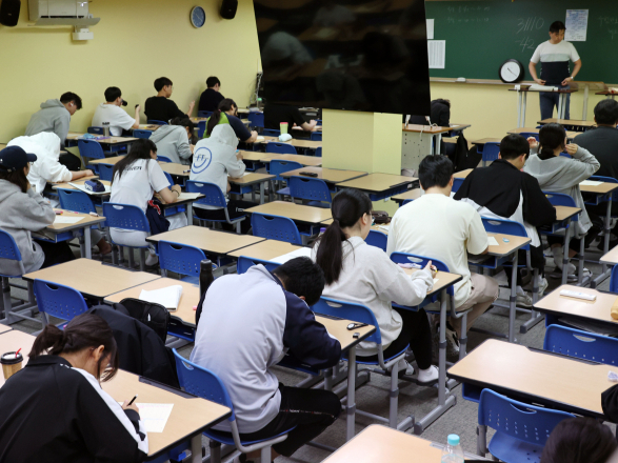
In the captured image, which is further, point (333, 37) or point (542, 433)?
point (333, 37)

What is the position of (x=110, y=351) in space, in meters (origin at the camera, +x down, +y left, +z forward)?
(0.39, 0.65, 2.13)

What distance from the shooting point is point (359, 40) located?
6.29 meters

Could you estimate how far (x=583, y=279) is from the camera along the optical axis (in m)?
5.40

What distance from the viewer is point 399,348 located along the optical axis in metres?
3.36

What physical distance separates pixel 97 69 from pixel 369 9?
547cm

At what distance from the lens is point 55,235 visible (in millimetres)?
4700

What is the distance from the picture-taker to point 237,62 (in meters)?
12.2

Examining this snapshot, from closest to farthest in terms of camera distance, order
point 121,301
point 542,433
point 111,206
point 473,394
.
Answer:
point 542,433
point 473,394
point 121,301
point 111,206

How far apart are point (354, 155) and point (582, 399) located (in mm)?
4603

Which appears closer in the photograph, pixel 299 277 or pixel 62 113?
pixel 299 277

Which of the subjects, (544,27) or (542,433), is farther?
(544,27)

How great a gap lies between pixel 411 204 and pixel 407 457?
2.10 meters

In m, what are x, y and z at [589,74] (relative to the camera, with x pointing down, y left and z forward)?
(-2.48, -4.41, 10.32)

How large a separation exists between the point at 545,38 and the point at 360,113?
5.44 metres

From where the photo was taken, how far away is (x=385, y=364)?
10.6 feet

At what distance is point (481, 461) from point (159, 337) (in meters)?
1.43

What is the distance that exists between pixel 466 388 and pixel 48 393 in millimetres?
1544

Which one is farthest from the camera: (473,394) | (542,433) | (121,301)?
(121,301)

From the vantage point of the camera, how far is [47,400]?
186 centimetres

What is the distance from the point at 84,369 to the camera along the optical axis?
6.80 ft

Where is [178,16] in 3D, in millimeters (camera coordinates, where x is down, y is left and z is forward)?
(-3617, 2193, 11034)

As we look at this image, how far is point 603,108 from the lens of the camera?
19.2ft
